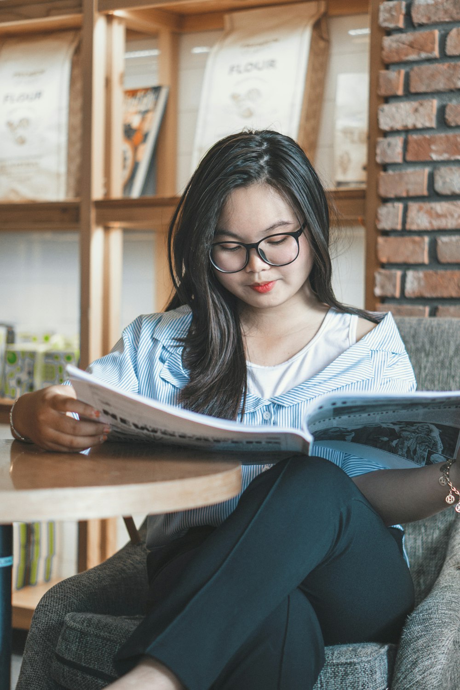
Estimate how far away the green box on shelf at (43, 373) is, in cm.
236.7
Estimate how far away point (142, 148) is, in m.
2.221
